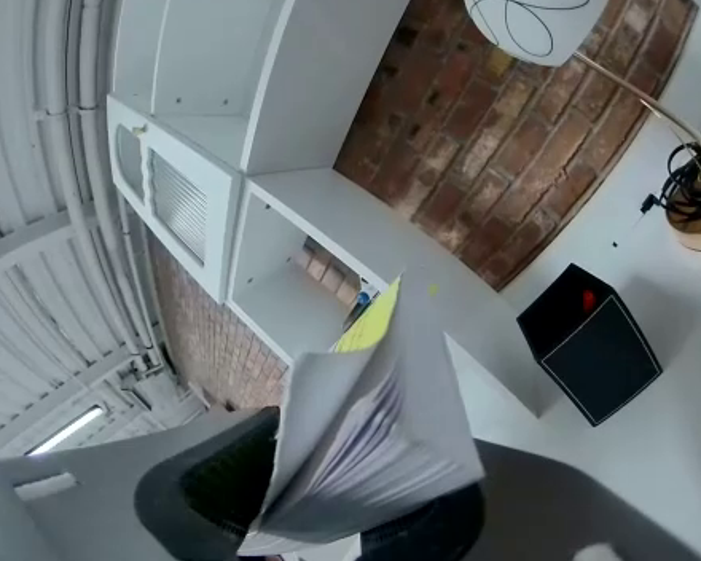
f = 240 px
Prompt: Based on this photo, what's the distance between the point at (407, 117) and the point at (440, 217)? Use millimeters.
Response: 195 millimeters

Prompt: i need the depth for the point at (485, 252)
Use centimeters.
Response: 42.3 centimeters

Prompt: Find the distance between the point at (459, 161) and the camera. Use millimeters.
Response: 393 millimeters

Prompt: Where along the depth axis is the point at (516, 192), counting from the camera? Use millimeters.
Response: 363 millimeters

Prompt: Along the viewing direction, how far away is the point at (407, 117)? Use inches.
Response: 15.8 inches

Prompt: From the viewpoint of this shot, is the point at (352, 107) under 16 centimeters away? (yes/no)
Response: no

